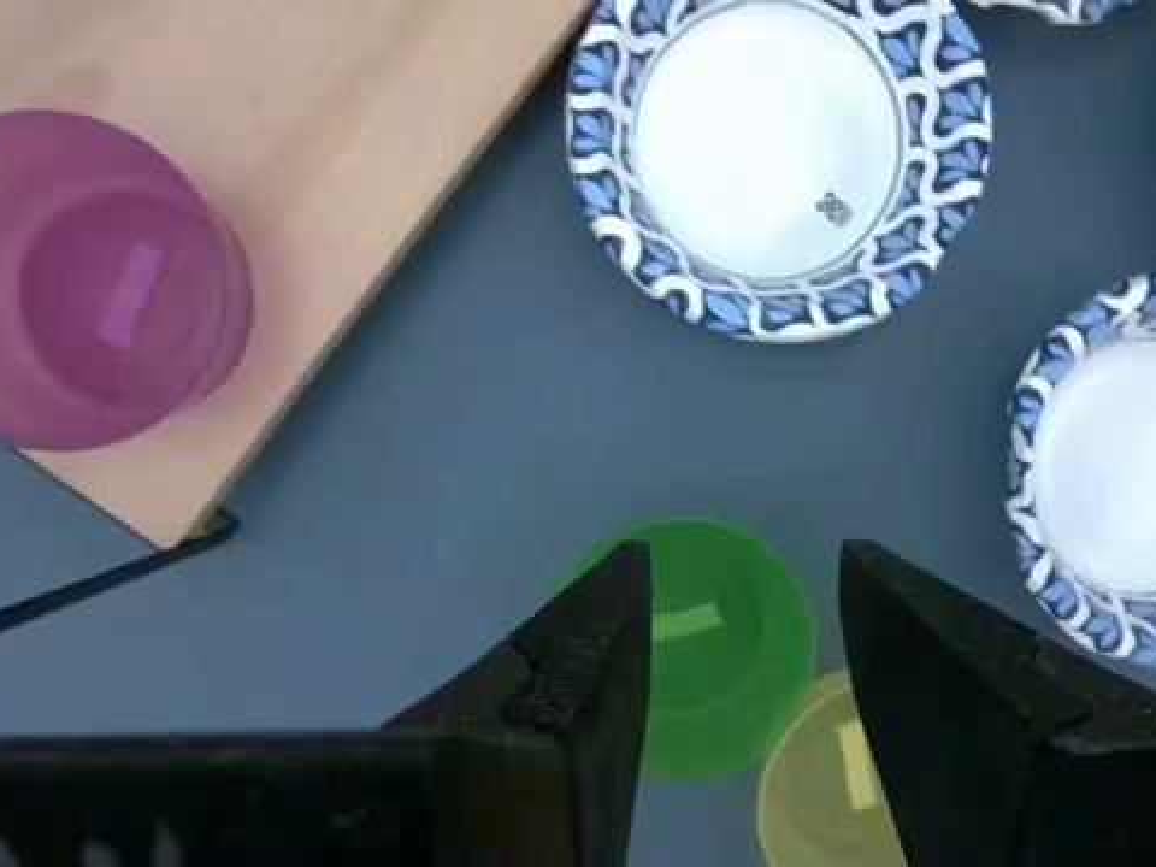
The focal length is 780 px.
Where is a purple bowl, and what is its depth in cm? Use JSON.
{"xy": [75, 275], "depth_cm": 31.5}
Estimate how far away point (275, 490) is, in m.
0.377
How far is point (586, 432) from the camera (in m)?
0.386
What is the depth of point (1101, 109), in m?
0.396
